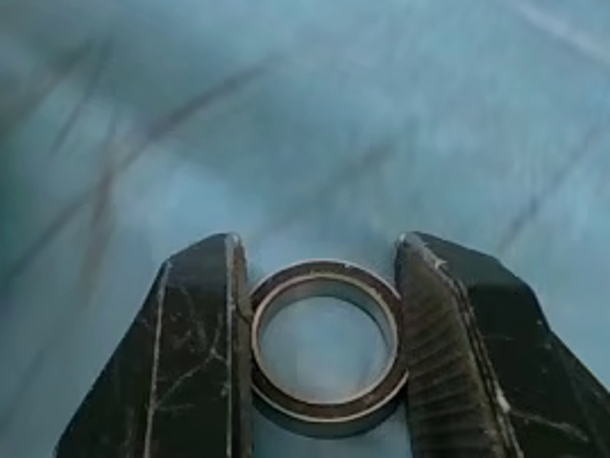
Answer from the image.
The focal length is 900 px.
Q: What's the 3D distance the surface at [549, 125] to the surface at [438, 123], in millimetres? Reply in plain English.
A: Between the surface at [549, 125] and the surface at [438, 123], the distance is 15 millimetres.
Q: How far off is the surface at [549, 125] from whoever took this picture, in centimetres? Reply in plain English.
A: The distance between the lens and the surface at [549, 125] is 12.6 centimetres.
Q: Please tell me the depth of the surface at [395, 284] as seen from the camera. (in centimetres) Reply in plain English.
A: The surface at [395, 284] has a depth from the camera of 10.9 centimetres.
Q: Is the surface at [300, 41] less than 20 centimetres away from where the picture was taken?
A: yes
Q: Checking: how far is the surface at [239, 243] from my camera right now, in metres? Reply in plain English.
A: Along the camera's viewing axis, the surface at [239, 243] is 0.103 metres out.
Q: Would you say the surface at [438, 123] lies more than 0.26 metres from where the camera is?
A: no
